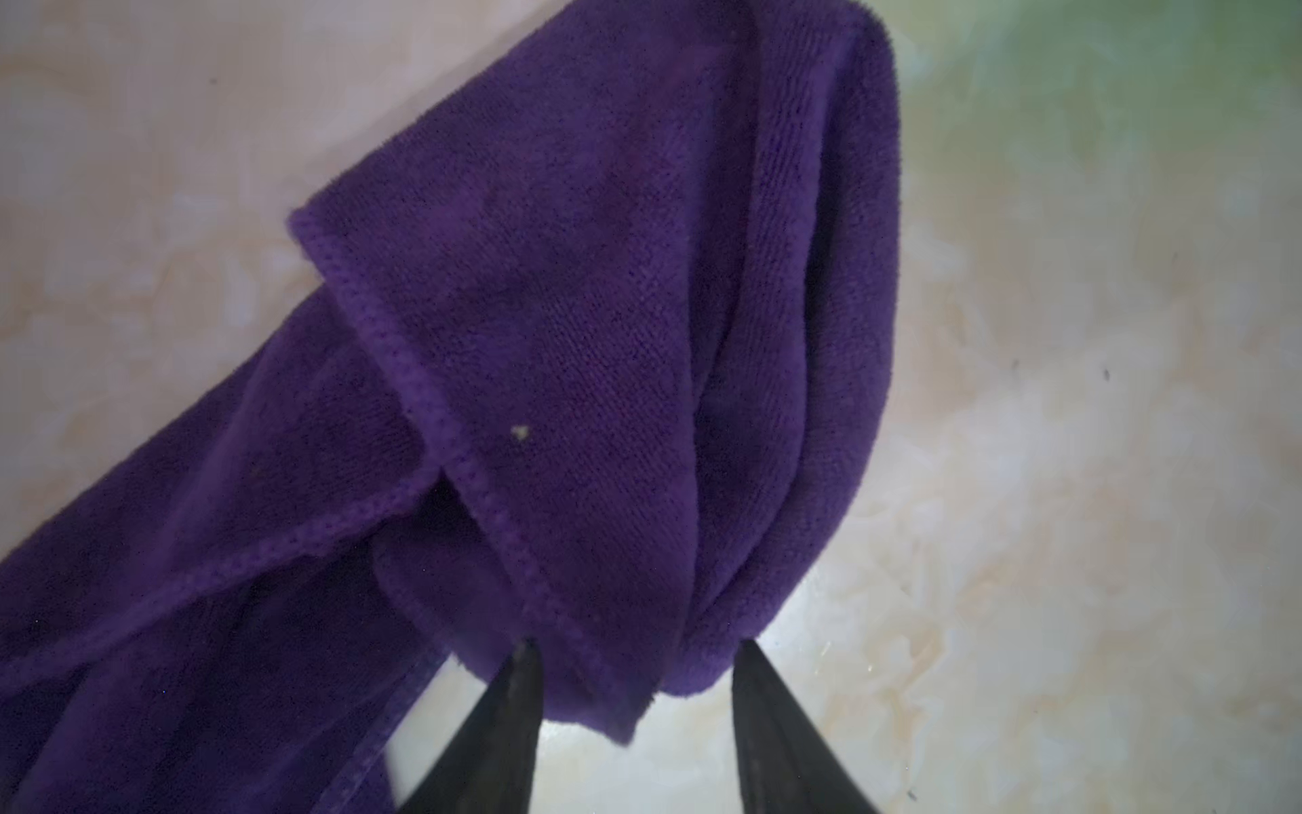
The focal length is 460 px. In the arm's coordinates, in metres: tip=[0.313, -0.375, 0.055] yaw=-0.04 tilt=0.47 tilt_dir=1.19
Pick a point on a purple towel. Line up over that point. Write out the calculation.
Purple towel: pixel (549, 431)
Going straight down, the gripper lands at: (630, 669)
Error right in the picture ≈ -0.017 m
Error up in the picture ≈ 0.046 m
Picture right, in the arm's axes = (cos(yaw), sin(yaw)) = (cos(-0.04), sin(-0.04)) = (0.999, -0.040)
Picture up, in the arm's axes = (-sin(yaw), cos(yaw)) = (0.040, 0.999)
Move = error right × picture right + error up × picture up = -0.017 × (0.999, -0.040) + 0.046 × (0.040, 0.999) = (-0.015, 0.047) m
Target = tip + move = (0.313, -0.375) + (-0.015, 0.047) = (0.298, -0.328) m
Length of the move = √((-0.015)² + 0.047²) = 0.049 m
Already lined up (within 0.02 m)? 0.049 ≥ 0.02, so no
